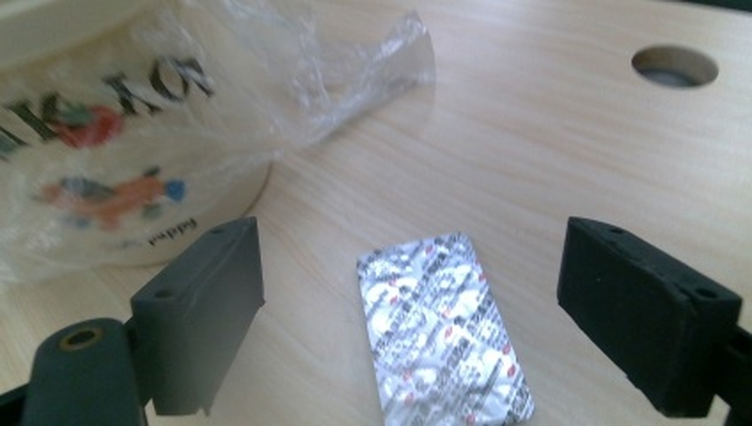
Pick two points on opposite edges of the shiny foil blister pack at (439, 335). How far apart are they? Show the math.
Physical span ~ 5.6 cm
Endpoints: (372, 348), (503, 324)
Apparent span = sqrt((503 - 372)**2 + (348 - 324)**2) = 133 px
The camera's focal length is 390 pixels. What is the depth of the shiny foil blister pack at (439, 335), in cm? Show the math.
Depth = focal length * physical span / apparent span = 390 * 5.6 / 133 = 16.4 cm
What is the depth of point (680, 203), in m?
0.20
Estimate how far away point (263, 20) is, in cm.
21.2
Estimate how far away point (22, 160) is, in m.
0.14
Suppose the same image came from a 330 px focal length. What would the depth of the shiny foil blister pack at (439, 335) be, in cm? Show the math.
Depth = focal length * physical span / apparent span = 330 * 5.6 / 133 = 13.9 cm
